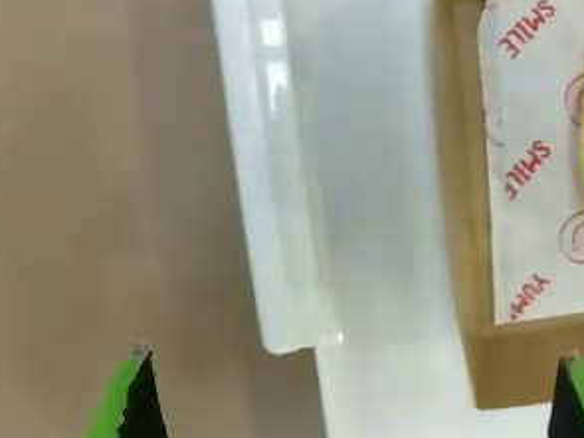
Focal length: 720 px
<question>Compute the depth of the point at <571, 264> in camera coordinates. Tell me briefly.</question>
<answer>I'd estimate 22.8 centimetres.</answer>
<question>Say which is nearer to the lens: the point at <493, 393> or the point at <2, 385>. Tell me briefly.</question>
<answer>The point at <493, 393>, I think.</answer>
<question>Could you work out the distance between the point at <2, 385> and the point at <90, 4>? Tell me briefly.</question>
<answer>approx 15.0 centimetres</answer>
